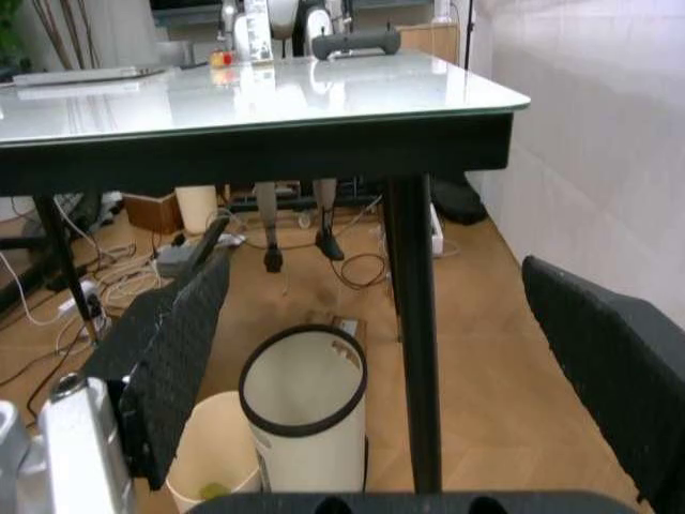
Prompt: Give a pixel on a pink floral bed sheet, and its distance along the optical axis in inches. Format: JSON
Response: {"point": null, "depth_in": null}

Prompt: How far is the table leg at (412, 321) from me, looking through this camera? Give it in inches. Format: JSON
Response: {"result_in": 17.8}

